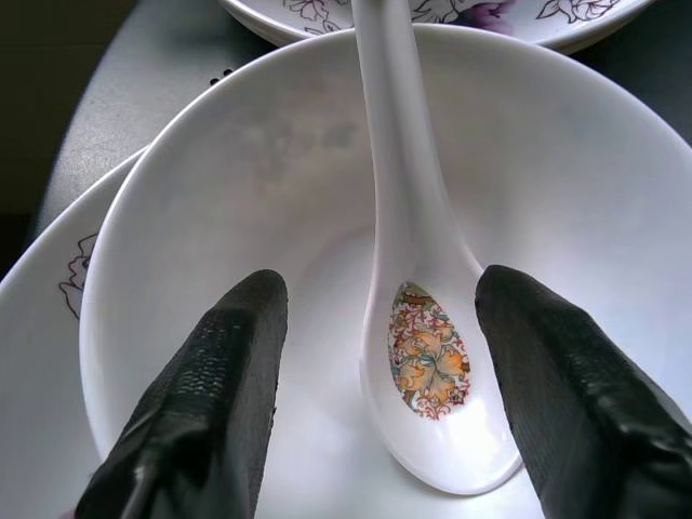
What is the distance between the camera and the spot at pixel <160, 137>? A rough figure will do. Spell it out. eleven centimetres
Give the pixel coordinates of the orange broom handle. orange broom handle not found
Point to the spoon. <415, 323>
